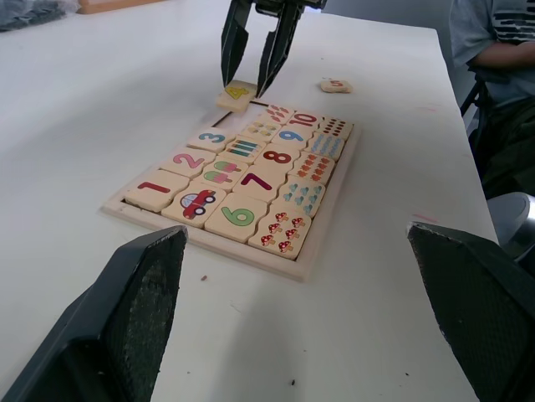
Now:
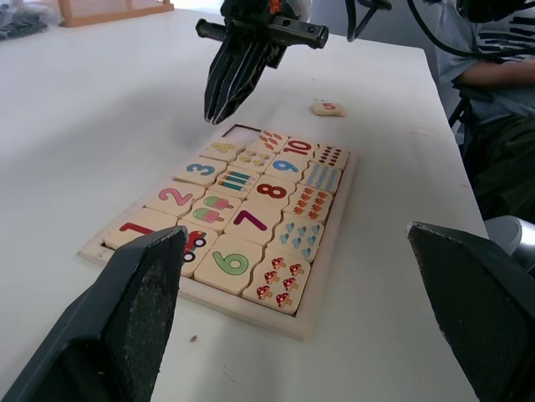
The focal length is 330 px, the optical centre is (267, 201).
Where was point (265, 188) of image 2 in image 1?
[271, 155]
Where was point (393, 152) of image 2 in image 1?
[397, 125]
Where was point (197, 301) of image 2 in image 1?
[207, 247]
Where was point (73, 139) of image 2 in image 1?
[93, 113]
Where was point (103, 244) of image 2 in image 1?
[123, 200]
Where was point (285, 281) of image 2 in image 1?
[287, 232]
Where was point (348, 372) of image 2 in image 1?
[342, 306]
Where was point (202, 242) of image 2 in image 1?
[212, 199]
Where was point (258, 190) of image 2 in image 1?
[265, 156]
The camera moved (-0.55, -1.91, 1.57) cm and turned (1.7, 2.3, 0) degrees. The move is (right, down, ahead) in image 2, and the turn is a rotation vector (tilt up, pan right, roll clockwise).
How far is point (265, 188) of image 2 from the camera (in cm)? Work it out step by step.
In image 1: (271, 155)
Lens distortion: small
Without the rotation = (271, 155) rotated by (-1.7, -2.3, 0) degrees = (258, 165)
Parallax in y = 165 - 188 = -23 px
Pixels from centre = 165 - 201 = -36 px
Depth = (focal length * move down - pixels from centre * move ahead) / parallax = (330 * (-1.91) - (-36) * 1.57) / (-23) = (-630.3 - (-56.52)) / (-23) = -573.78 / (-23) = 24.9 cm
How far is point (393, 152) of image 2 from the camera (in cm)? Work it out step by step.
In image 1: (397, 125)
Lens distortion: small
Without the rotation = (397, 125) rotated by (-1.7, -2.3, 0) degrees = (381, 136)
Parallax in y = 136 - 152 = -16 px
Pixels from centre = 136 - 201 = -65 px
Depth = (focal length * move down - pixels from centre * move ahead) / parallax = (330 * (-1.91) - (-65) * 1.57) / (-16) = (-630.3 - (-102.05)) / (-16) = -528.25 / (-16) = 33.0 cm
